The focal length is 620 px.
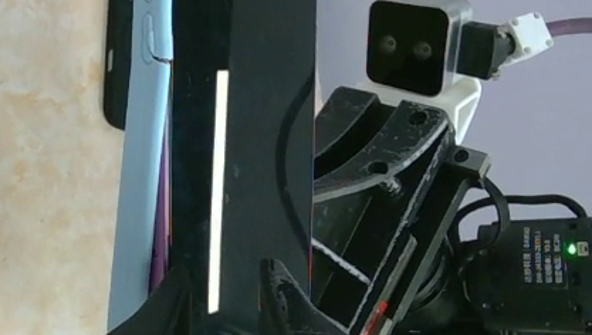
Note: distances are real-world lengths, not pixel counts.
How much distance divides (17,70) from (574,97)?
649 mm

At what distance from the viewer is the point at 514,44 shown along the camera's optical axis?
0.289 meters

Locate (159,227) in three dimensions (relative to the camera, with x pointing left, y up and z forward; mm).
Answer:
(33, -14, 144)

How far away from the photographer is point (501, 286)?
30.6cm

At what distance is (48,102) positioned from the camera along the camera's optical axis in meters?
0.439

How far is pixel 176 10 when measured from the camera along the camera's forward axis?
0.147 meters

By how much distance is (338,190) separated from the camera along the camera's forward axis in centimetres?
22.8

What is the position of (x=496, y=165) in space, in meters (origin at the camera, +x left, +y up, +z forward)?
(-0.259, 0.002, 0.838)

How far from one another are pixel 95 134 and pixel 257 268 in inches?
13.73

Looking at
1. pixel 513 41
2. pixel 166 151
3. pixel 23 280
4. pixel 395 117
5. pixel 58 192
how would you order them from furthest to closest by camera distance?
1. pixel 58 192
2. pixel 23 280
3. pixel 513 41
4. pixel 395 117
5. pixel 166 151

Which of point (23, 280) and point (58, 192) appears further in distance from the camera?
point (58, 192)

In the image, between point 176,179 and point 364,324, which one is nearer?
point 176,179

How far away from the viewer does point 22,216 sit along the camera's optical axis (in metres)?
0.405

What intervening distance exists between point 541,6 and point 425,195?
61.6 centimetres

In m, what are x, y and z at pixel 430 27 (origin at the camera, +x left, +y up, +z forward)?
(-0.059, 0.062, 0.284)

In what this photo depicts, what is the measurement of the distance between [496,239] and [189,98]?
21.2 cm

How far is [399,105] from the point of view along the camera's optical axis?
27.0 centimetres

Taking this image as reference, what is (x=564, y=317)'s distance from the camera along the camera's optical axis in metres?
0.294

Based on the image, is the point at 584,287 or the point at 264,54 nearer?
the point at 264,54

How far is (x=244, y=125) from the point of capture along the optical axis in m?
0.160

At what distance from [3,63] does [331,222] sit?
28.9 cm

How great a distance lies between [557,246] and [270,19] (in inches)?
8.06

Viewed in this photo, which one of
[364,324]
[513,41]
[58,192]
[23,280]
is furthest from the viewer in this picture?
[58,192]
